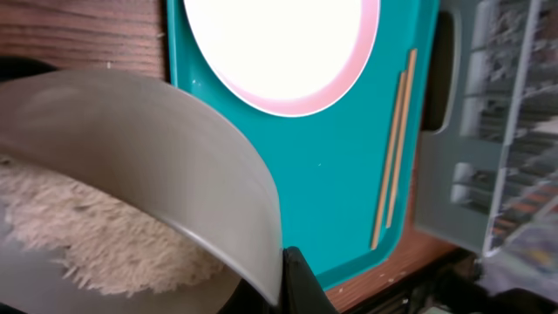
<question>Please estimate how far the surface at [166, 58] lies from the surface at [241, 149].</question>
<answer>Approx. 6.0 inches</answer>
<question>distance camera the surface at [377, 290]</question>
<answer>Approx. 17.7 inches</answer>
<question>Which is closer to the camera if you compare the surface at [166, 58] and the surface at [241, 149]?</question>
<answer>The surface at [241, 149]</answer>
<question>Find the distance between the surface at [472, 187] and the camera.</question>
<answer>Approx. 14.4 inches</answer>
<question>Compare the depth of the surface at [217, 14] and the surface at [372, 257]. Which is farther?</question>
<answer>The surface at [372, 257]</answer>
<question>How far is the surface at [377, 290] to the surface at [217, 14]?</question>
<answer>Approx. 17.6 inches</answer>
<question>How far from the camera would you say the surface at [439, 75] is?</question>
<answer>Approx. 14.5 inches</answer>
